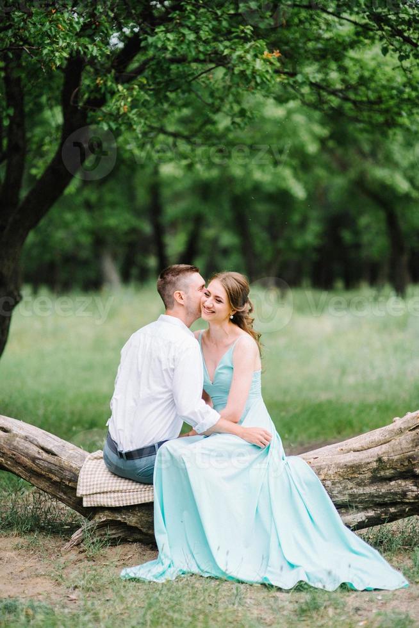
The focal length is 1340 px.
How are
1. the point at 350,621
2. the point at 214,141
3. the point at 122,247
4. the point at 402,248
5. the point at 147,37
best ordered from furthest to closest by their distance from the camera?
1. the point at 122,247
2. the point at 402,248
3. the point at 214,141
4. the point at 147,37
5. the point at 350,621

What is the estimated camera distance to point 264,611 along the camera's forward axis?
798 cm

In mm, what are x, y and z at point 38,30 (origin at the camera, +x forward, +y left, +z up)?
(11539, 1481, 2450)

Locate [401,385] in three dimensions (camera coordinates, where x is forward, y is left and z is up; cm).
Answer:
(2231, -321, -119)

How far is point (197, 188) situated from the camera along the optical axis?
171 feet

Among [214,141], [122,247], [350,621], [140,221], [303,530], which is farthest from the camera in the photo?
[122,247]

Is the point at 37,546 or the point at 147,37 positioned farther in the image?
the point at 147,37

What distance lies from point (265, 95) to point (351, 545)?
27.2 ft

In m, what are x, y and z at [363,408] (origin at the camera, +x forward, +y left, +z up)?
(19.41, -2.24, -1.37)

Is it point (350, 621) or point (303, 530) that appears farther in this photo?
point (303, 530)

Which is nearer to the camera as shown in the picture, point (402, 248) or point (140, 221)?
point (402, 248)

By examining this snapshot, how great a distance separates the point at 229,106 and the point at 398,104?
7.46ft

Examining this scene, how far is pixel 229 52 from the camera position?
13.1 meters

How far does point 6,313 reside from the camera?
1650 centimetres

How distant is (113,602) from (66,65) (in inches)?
356

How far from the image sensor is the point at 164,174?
4128cm

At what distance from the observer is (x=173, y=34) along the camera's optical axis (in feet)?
42.3

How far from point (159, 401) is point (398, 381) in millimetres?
13994

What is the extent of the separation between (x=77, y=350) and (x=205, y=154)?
11849 mm

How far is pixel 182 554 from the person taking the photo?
907 cm

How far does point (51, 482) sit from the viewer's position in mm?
10367

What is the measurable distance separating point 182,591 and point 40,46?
18.4ft

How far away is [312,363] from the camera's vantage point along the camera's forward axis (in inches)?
1111
